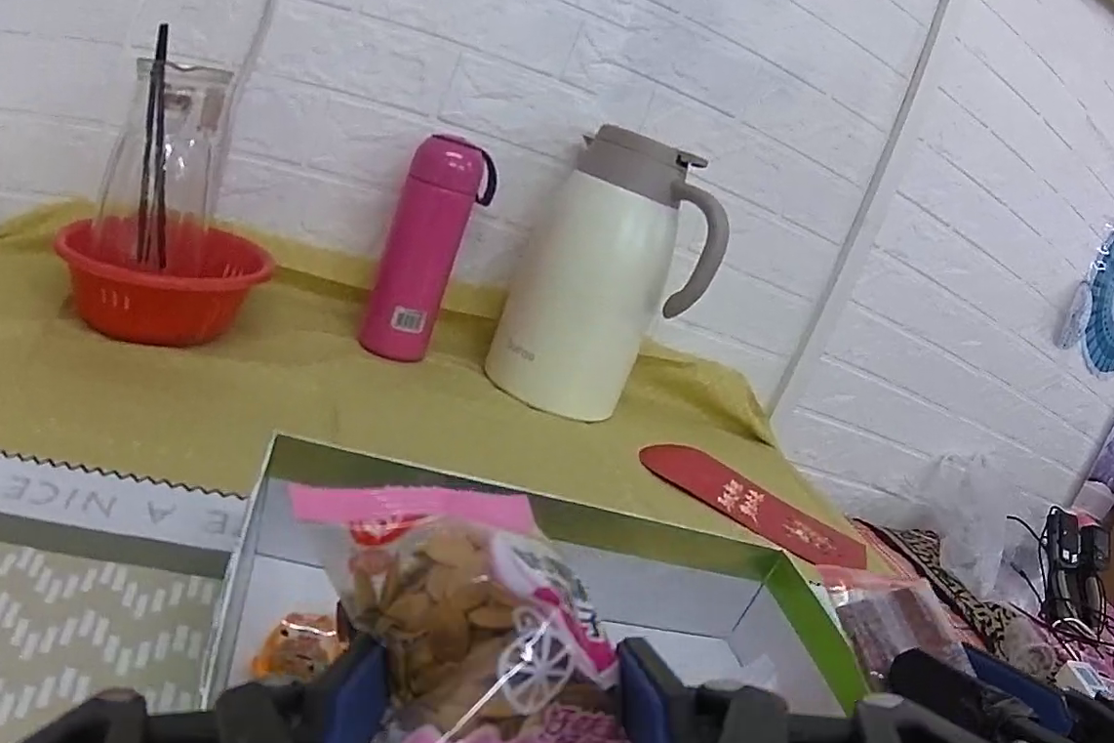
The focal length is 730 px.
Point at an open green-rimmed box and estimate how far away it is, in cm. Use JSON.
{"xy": [797, 597], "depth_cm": 36.9}
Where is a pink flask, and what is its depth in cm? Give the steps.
Position in the image: (423, 251)
Opposite edges: (387, 235), (455, 260)
Size in the image = √((455 - 387)² + (260 - 235)²) = 72 px
True size ≈ 6.3 cm
Depth = focal length × true size / size in the image = 730 × 6.3 / 72 = 63.9 cm
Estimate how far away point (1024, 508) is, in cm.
96.4
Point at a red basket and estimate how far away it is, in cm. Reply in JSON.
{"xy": [165, 279], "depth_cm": 44.6}
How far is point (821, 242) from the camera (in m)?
0.76
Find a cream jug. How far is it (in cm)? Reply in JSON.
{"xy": [604, 285], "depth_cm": 60.9}
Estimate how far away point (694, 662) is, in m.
0.39
